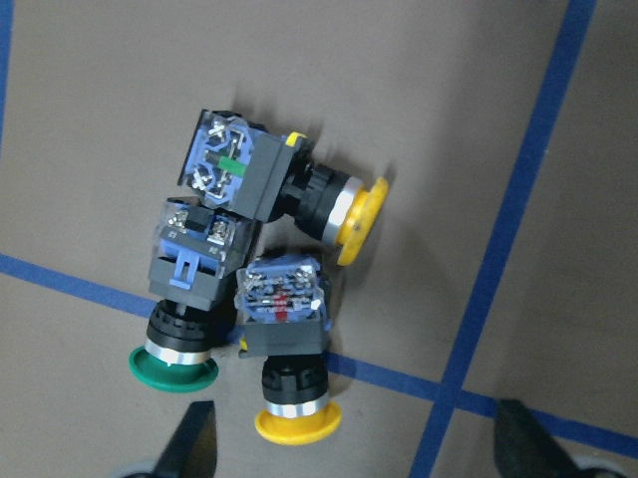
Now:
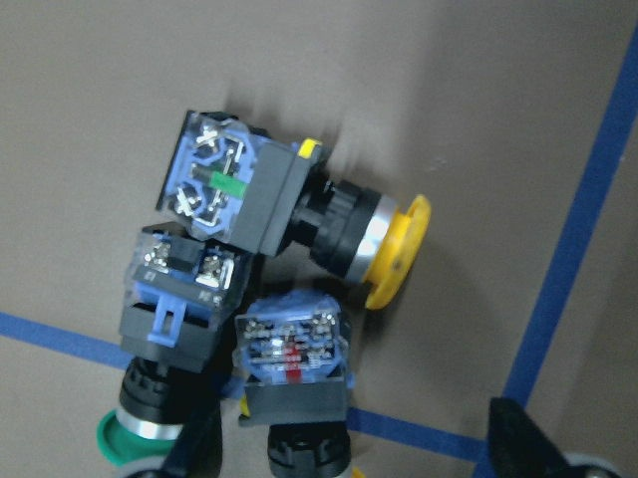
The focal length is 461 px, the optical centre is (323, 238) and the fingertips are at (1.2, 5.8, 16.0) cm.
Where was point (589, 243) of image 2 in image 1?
[522, 219]
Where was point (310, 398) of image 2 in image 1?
[293, 334]
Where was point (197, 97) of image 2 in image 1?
[210, 99]
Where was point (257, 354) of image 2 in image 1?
[253, 299]
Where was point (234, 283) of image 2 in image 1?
[236, 242]
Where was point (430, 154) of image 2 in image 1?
[394, 147]
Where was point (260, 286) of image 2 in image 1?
[259, 249]
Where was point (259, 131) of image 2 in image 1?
[257, 126]
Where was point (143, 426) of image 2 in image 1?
[165, 353]
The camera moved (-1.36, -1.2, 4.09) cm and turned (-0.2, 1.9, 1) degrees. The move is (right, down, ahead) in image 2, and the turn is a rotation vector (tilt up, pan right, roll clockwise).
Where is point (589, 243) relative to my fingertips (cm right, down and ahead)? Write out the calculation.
Match in image 1: (522, 219)
Lens distortion: small
Corrected for the turn = (522, 219) rotated by (0.2, -1.9, -1) degrees = (504, 214)
Shift in x = 504 − 589 = -85 px
Pixels from centre = 504 − 323 = 181 px
Depth = (focal length × move right − pixels from centre × move ahead) / shift = (461 × (-1.36) − 181 × 4.09) / (-85) = (-626.96 − 740.29) / (-85) = -1367.25 / (-85) = 16.1 cm
Right of the camera = (x − centre x) × depth / focal length = (589 − 323) × 16.1 / 461 = 9.3 cm
Down from the camera = (y − centre y) × depth / focal length = (243 − 238) × 16.1 / 461 = 0.2 cm
From the fingertips = (right, down, depth) − fingertips = (9.3, 0.2, 16.1) − (1.2, 5.8, 16.0) = (8.1, -5.6, 0.1) cm
Is that point where the fingertips would close? no
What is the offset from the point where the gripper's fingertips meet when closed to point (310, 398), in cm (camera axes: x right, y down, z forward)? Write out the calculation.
Match in image 1: (293, 334)
Lens distortion: small
Corrected for the turn = (293, 334) rotated by (0.2, -1.9, -1) degrees = (279, 333)
Shift in y = 333 − 398 = -65 px
Pixels from centre = 333 − 238 = 95 px
Depth = (focal length × move down − pixels from centre × move ahead) / shift = (461 × (-1.2) − 95 × 4.09) / (-65) = (-553.2 − 388.55) / (-65) = -941.75 / (-65) = 14.5 cm
Right of the camera = (x − centre x) × depth / focal length = (310 − 323) × 14.5 / 461 = -0.4 cm
Down from the camera = (y − centre y) × depth / focal length = (398 − 238) × 14.5 / 461 = 5.0 cm
From the fingertips = (right, down, depth) − fingertips = (-0.4, 5.0, 14.5) − (1.2, 5.8, 16.0) = (-1.6, -0.8, -1.5) cm
Is that point where the fingertips would close? yes
